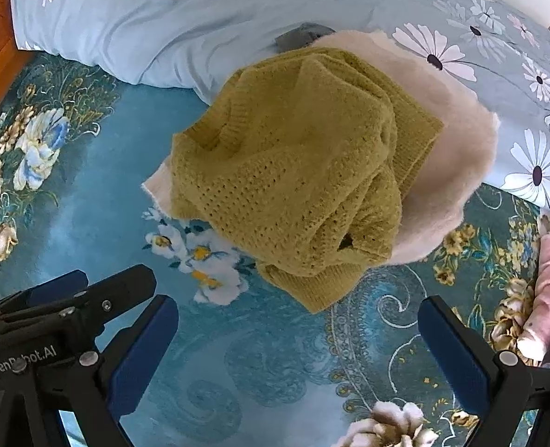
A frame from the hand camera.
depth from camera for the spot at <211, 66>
Maybe 398 mm.
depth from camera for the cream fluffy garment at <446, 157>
Maybe 284 mm.
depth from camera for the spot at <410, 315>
Maybe 342 mm.
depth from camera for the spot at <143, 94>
Maybe 451 mm.
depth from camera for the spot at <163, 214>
Maybe 389 mm.
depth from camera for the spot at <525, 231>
Maybe 362 mm.
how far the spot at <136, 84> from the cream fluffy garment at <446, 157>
~534 mm
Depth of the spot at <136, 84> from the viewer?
453 mm or so.
